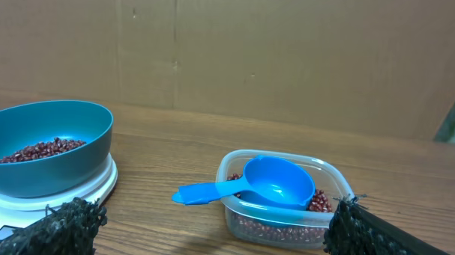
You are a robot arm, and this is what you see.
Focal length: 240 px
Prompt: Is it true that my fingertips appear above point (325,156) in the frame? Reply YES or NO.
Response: NO.

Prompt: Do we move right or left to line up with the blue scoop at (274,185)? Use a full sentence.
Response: Measured against the claw, the blue scoop at (274,185) lies right.

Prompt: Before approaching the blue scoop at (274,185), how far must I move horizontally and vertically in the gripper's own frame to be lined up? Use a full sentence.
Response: Aligning the claw with the blue scoop at (274,185) in the gripper frame takes 7.7 cm to the right and 13.8 cm down.

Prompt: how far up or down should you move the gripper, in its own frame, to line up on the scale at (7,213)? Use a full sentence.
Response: The up/down move of the end effector in its own frame that lines it up with the scale at (7,213) is 13.5 cm down.

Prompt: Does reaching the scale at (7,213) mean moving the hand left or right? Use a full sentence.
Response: In this image, the scale at (7,213) sits on the gripper's left.

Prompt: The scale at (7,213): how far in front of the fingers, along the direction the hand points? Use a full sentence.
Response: The axial distance from the jaws to the scale at (7,213) is 13.5 cm.

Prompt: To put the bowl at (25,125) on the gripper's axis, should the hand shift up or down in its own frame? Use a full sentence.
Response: In gripper coordinates, pointing straight at the bowl at (25,125) requires the gripper to move down.

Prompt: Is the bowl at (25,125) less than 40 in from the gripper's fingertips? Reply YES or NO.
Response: YES

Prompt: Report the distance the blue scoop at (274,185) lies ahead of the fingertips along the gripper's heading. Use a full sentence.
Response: Along the tool axis, the blue scoop at (274,185) sits beyond the tool tip by 19.3 cm.

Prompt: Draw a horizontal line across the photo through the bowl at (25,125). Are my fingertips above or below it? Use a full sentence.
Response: The fingertips appear below the bowl at (25,125) in the photo.

